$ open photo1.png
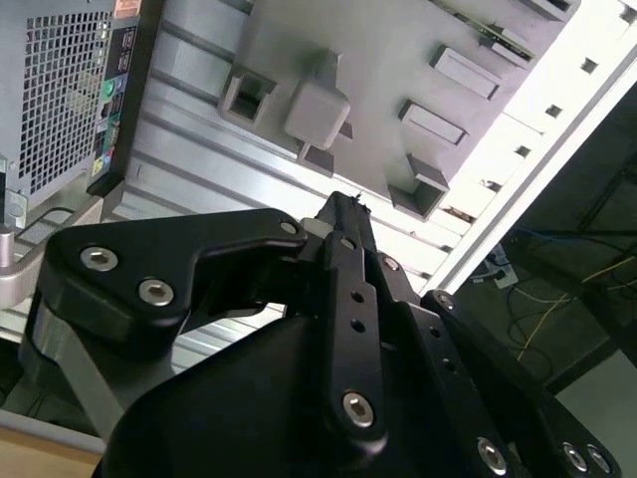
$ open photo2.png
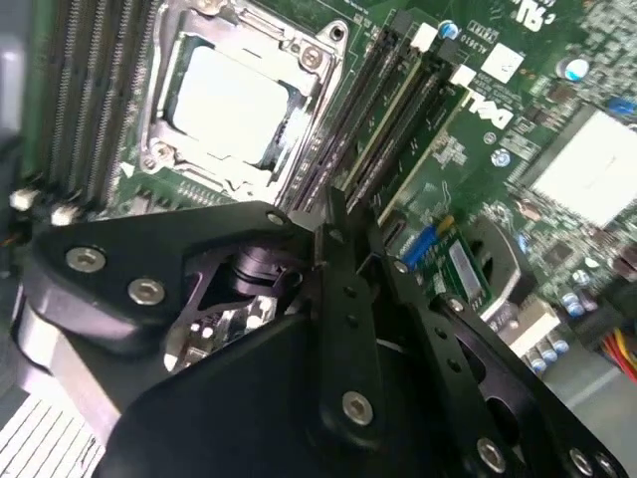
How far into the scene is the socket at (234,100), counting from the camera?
around 17.1 cm
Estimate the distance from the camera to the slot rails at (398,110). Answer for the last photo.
around 17.2 cm
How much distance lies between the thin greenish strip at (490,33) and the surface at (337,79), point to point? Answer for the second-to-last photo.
around 11.7 cm
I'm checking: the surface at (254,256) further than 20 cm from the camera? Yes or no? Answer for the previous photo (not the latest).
no
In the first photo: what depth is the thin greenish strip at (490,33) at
around 28.7 cm
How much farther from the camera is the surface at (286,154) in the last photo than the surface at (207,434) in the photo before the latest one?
12.9 cm
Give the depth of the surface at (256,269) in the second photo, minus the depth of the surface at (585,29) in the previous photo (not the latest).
-19.3 cm
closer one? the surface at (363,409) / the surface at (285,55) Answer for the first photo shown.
the surface at (363,409)
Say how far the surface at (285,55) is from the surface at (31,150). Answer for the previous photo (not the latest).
around 19.1 cm
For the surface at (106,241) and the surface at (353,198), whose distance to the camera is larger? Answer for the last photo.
the surface at (353,198)
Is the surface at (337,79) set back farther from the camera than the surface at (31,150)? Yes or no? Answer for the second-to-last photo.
yes
